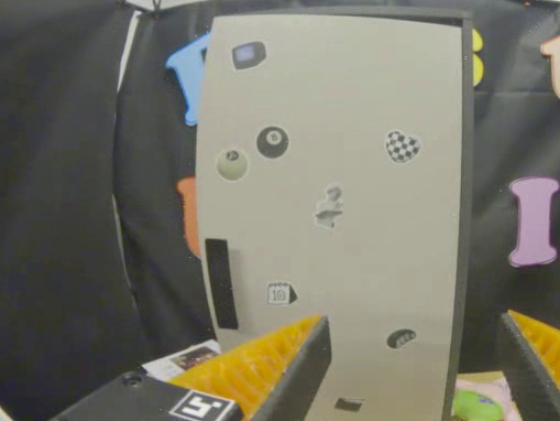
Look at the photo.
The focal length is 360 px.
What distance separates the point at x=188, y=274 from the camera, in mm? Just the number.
1129
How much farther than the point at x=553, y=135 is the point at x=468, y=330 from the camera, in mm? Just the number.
164
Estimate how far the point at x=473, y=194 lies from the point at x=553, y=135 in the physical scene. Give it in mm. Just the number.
335
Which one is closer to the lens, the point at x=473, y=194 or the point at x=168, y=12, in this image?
point at x=473, y=194
